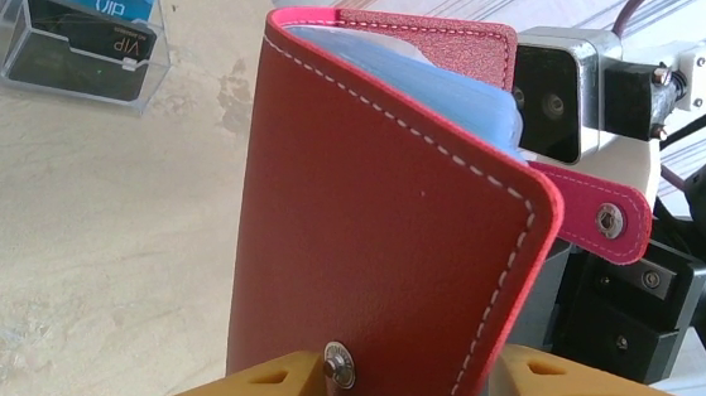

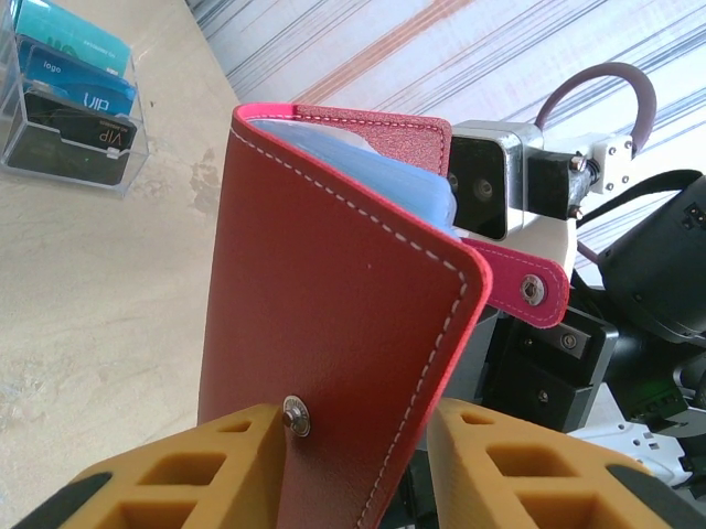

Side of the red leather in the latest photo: right.
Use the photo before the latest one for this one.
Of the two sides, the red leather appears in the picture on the right.
